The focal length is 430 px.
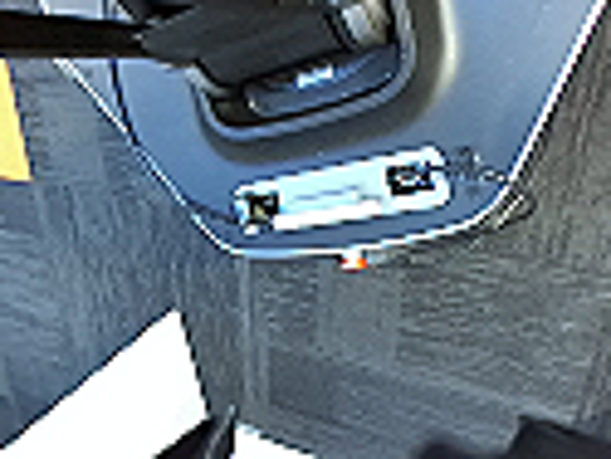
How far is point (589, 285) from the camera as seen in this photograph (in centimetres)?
62.5

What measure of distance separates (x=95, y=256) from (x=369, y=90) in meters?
0.83

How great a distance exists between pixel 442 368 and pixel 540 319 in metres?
0.19

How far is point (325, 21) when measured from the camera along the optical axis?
32.4cm

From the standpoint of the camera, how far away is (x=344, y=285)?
77.6 centimetres

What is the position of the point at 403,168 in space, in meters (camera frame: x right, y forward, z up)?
(0.091, 0.398, 0.057)

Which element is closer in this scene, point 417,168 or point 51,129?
point 417,168

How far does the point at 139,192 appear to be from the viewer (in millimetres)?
890

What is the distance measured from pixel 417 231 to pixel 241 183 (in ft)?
0.64

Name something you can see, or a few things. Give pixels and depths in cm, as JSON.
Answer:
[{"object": "label", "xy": [334, 197], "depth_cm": 41.1}]

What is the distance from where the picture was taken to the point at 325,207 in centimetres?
40.7

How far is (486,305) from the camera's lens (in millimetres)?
691

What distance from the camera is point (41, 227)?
3.401 feet

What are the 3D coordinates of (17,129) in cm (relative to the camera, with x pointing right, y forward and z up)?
(-66.0, 96.6, 22.9)

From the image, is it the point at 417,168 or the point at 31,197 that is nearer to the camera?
the point at 417,168

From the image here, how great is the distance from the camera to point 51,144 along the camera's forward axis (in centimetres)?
93.3

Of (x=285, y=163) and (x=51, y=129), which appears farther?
(x=51, y=129)

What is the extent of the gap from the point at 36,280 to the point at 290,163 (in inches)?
39.06
